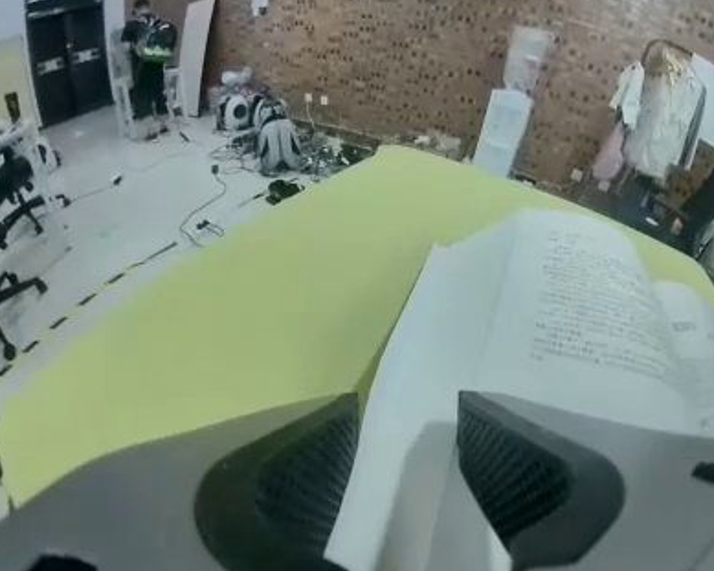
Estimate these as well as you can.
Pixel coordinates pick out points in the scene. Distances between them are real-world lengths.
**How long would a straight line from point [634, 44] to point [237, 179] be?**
Estimated: 3.19 meters.

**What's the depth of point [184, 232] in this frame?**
It's roughly 1.56 meters from the lens.

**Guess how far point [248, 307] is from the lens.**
Depth: 0.22 meters.

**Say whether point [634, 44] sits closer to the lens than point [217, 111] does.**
yes

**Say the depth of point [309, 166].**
The camera is 2.13 meters from point [309, 166].

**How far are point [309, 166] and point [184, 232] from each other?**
I'd say 1.08 meters.

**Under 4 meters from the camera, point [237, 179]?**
yes

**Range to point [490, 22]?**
That's 1.46 meters.

